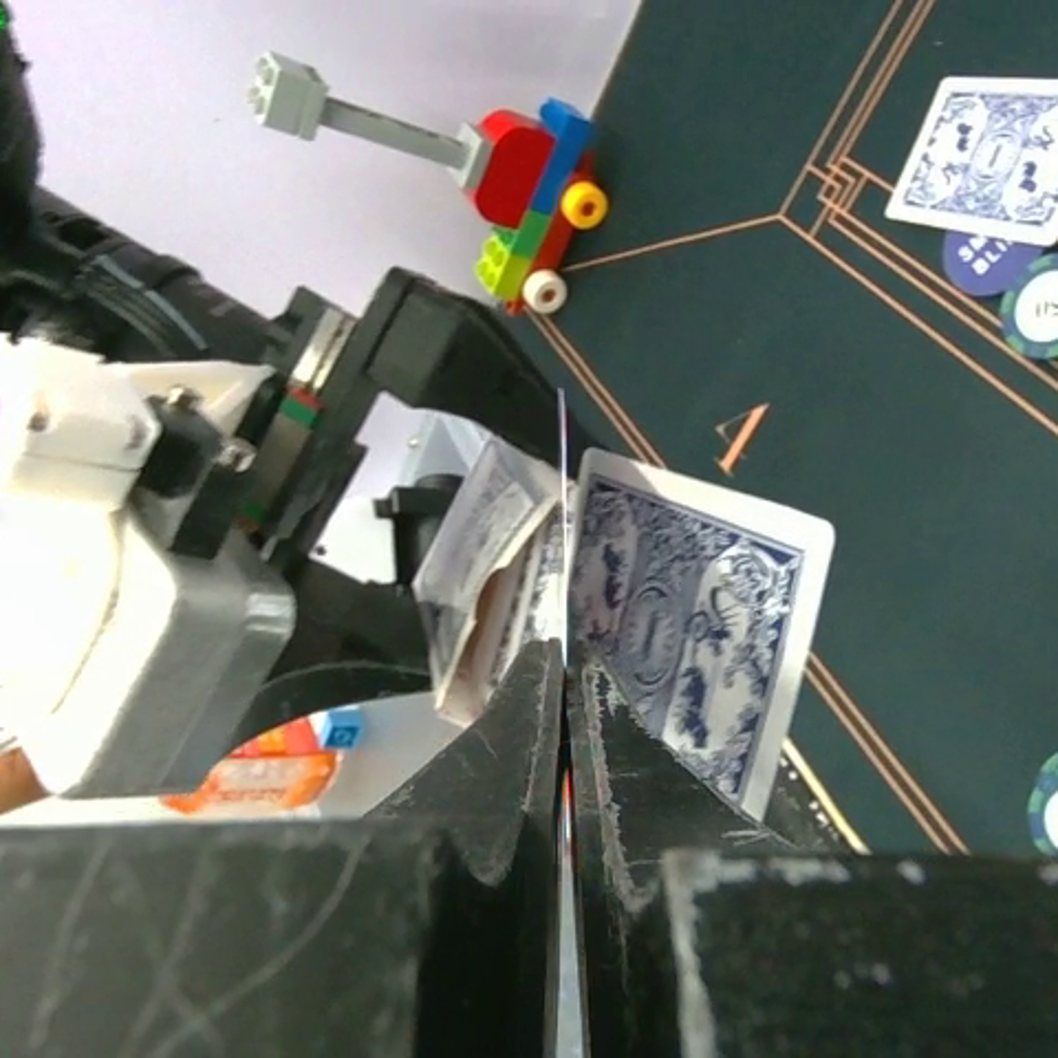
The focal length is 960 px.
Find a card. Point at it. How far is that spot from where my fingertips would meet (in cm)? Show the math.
Where the fingertips would meet: at (563, 712), depth: about 14.8 cm
Card: at (1015, 131), depth: about 38.8 cm
Forward = object depth - fingertip depth = 38.8 - 14.8 = 24.0 cm
Right of the fingertips: about 18.1 cm
Down from the fingertips: about -19.4 cm
Total distance = sqrt(forward^2 + right^2 + down^2) = sqrt(24.0^2 + 18.1^2 + (-19.4)^2) = 35.8 cm
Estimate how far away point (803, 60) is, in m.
0.49
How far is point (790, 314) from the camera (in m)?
0.49
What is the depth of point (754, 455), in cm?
50.0
